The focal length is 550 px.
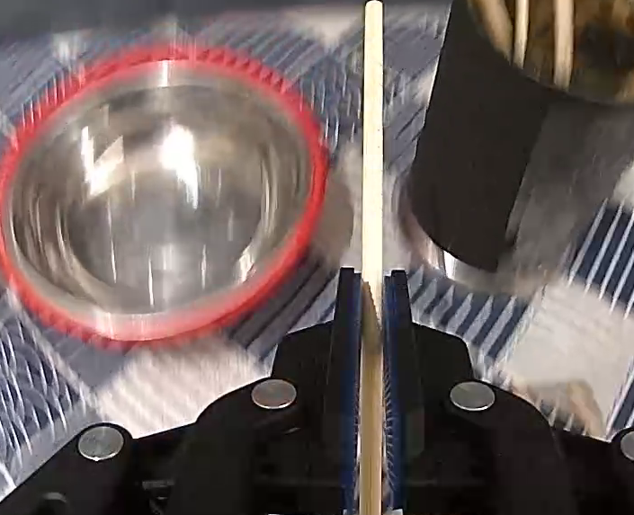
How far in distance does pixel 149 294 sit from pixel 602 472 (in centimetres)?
25.9

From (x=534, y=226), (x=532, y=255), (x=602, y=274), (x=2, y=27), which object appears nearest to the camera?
(x=534, y=226)

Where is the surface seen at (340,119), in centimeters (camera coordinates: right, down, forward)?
(1.5, -9.3, 36.5)

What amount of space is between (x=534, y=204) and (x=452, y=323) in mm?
97

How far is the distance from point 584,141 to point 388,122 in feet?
0.642

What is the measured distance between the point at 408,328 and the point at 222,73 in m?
0.250

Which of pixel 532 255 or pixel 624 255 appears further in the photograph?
pixel 624 255

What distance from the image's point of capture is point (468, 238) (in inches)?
10.65

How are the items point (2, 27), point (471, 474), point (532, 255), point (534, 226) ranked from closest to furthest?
point (471, 474) → point (534, 226) → point (532, 255) → point (2, 27)

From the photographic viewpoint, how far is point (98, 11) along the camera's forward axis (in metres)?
0.381

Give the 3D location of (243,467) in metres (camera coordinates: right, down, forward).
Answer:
(-0.010, 0.028, 0.070)

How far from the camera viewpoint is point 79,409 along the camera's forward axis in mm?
271

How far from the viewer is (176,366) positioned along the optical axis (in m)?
0.286

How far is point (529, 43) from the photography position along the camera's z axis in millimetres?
231

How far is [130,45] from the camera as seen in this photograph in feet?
1.287

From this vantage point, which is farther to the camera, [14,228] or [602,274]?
[602,274]

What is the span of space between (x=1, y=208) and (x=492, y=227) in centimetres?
25.1

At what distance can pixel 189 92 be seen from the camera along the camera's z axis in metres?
0.310

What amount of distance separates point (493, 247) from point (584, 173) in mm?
72

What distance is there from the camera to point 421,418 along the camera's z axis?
0.078m

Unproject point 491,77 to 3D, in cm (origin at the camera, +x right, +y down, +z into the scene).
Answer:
(6.5, -6.6, 19.0)

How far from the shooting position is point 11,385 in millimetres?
273
